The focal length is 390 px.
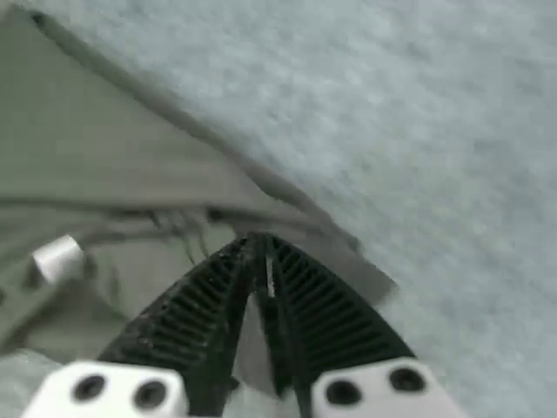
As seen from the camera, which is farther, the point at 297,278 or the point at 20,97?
the point at 20,97

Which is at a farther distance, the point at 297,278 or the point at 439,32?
the point at 439,32

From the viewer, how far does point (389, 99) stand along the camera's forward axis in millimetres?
182

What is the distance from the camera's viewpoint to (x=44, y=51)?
157mm

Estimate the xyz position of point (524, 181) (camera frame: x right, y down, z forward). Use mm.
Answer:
(129, -11, 204)

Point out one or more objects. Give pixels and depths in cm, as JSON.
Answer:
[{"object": "dark olive folded shirt", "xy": [104, 174], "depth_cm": 16.9}]

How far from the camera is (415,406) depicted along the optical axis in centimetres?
7.0

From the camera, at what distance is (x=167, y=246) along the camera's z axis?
183 mm

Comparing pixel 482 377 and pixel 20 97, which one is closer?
pixel 20 97

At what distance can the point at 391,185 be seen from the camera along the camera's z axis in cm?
19.4

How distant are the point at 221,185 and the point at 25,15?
0.337 feet

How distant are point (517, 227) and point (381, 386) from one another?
177mm

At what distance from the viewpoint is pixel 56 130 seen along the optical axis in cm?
16.3

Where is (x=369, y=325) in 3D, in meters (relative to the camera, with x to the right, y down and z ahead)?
(0.022, 0.028, 0.092)

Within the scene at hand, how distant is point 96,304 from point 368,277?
0.133m

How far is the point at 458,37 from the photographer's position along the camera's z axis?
0.586 ft

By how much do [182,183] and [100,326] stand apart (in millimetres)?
79

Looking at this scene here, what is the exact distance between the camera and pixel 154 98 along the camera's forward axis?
17.1 centimetres
